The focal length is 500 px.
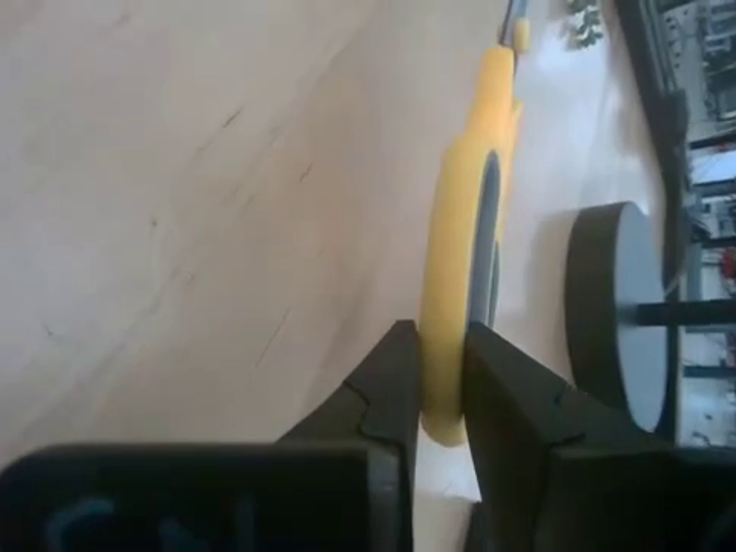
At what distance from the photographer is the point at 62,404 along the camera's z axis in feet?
0.28

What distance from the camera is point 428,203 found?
0.585 ft

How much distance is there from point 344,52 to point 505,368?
112 mm

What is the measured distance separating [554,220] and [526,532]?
9.32 inches

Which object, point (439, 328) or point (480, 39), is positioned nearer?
point (439, 328)

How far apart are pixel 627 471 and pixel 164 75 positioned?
10.7cm

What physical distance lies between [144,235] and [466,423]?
0.07m

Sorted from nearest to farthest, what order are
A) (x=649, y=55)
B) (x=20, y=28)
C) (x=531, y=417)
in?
(x=531, y=417), (x=20, y=28), (x=649, y=55)

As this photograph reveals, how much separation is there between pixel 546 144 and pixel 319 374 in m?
0.21

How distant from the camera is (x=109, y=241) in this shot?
9.4 centimetres

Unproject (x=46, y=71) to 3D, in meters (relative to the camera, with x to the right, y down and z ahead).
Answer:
(-0.055, -0.035, 0.088)

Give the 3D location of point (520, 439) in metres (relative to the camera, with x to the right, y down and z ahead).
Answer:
(0.021, 0.023, 0.068)

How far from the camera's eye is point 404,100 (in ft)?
0.56

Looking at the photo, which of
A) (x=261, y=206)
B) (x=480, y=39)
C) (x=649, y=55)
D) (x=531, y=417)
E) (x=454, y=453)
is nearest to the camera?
(x=531, y=417)

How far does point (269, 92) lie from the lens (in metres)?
0.12

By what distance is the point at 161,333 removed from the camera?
0.327 ft

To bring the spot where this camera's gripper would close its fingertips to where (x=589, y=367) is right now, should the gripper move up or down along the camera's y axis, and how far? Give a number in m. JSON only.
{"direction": "down", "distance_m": 0.034}

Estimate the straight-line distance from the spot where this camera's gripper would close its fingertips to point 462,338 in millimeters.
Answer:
15

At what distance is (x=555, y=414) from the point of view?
0.214 ft

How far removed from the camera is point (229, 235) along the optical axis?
0.11m

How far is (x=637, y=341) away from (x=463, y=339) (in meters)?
0.25

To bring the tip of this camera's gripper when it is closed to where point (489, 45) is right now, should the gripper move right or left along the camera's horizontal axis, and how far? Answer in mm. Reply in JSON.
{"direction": "right", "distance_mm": 42}

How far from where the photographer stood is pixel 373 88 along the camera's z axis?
0.16 meters

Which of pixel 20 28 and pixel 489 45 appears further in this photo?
pixel 489 45

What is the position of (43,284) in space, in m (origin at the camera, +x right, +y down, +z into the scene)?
(-0.054, 0.001, 0.085)

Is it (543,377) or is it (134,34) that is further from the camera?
(134,34)

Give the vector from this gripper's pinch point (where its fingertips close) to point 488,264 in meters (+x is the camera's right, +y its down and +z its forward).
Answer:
(0.012, -0.021, 0.004)
